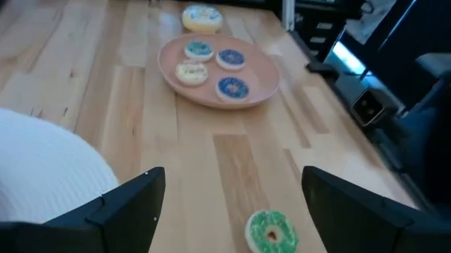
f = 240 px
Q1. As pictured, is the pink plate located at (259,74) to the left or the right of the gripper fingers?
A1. Right.

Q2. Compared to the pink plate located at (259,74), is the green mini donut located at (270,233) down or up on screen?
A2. Down.

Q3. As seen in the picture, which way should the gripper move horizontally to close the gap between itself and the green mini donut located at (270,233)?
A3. Right.

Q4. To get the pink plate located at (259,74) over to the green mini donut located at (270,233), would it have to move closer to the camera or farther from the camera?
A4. Closer.

